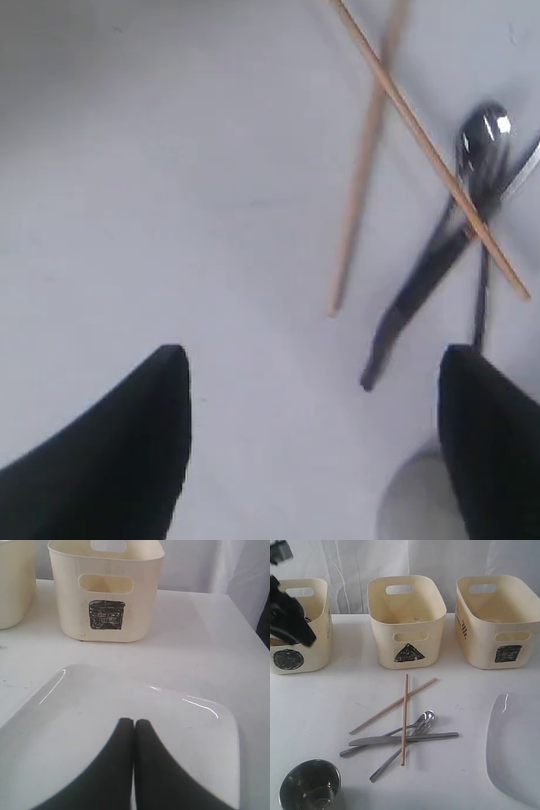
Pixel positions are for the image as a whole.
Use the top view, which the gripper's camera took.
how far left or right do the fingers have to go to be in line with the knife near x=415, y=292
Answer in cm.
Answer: Around 6 centimetres to the right.
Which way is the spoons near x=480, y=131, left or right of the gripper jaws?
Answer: Right.
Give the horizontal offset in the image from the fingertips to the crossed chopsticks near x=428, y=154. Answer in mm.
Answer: Close to 74 millimetres to the right.
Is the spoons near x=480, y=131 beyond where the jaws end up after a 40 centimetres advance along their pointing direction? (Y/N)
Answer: N
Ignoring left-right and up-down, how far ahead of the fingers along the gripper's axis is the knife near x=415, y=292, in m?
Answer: That'd be 0.22 metres.
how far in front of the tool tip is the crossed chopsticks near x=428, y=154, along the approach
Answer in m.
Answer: Close to 0.26 metres.
